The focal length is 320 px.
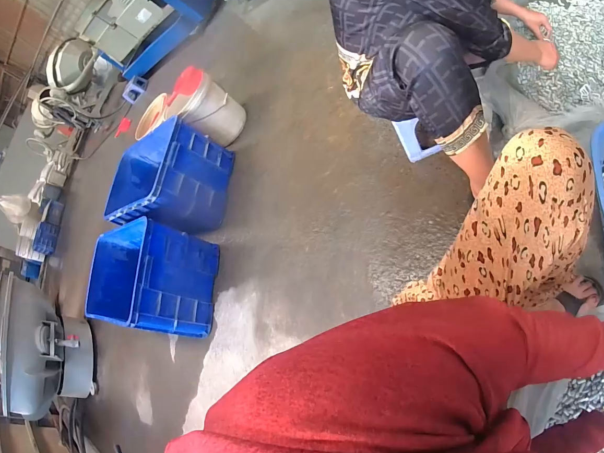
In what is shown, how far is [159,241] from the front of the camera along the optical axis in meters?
1.129

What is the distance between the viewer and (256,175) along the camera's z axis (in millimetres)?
1373

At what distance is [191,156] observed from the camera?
51.36 inches

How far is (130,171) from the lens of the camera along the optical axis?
5.501 feet

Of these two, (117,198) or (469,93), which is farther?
(117,198)

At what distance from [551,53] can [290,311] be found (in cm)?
110.3

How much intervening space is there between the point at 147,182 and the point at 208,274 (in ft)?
2.690

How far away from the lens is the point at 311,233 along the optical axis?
1095 mm

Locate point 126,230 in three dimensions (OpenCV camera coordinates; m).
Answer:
(-0.762, 0.013, 1.240)

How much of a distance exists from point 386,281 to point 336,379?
2.700ft

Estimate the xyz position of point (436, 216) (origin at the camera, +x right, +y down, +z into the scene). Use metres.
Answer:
(0.383, -0.031, 0.858)

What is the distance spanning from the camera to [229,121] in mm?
1505

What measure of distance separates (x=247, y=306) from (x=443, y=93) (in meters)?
0.986

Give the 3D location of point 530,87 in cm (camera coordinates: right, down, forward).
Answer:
(59.5, -37.5, 62.6)

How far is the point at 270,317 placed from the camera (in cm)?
107.7

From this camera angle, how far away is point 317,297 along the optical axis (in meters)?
0.995

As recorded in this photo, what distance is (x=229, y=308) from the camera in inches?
47.76

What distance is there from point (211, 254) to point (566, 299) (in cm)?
126.7

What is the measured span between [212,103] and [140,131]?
1.973ft
